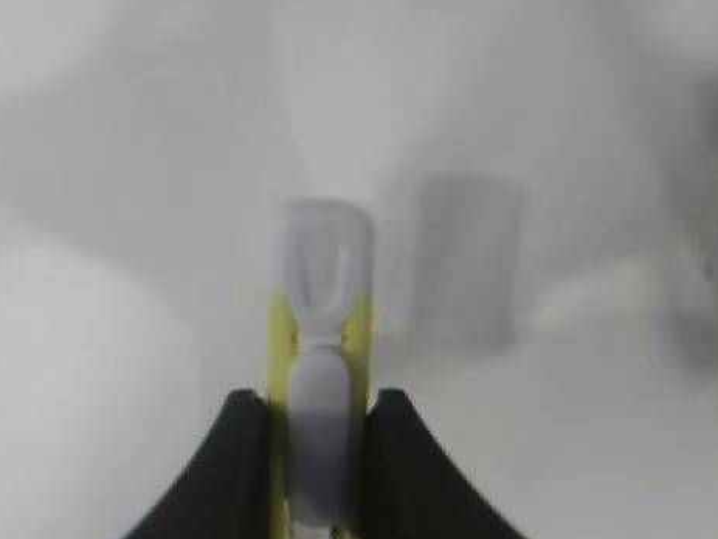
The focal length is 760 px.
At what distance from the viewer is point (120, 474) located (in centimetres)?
14.1

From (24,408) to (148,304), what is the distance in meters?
0.030

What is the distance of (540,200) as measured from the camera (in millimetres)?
134

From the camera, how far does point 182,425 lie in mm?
140

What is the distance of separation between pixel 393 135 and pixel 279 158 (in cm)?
2.0

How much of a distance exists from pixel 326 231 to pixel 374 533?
0.041m

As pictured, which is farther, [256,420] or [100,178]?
[100,178]

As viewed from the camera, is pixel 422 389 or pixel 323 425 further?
pixel 422 389

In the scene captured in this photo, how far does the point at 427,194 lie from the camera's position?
0.434 ft

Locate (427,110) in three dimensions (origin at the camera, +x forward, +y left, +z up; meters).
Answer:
(0.129, -0.011, 0.027)

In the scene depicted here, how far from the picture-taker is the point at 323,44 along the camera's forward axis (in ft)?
0.409

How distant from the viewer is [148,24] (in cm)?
12.2

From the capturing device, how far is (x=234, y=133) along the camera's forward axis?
12.7 centimetres

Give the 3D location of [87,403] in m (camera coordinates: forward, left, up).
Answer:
(0.137, 0.049, -0.024)

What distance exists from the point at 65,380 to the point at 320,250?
0.202 ft

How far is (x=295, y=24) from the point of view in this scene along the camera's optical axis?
4.86 inches

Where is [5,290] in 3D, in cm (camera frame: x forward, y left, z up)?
(13.1, 6.2, -0.4)

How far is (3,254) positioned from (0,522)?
0.052 metres

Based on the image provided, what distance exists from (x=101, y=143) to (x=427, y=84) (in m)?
0.056

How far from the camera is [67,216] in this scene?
129 millimetres

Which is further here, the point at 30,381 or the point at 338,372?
the point at 30,381
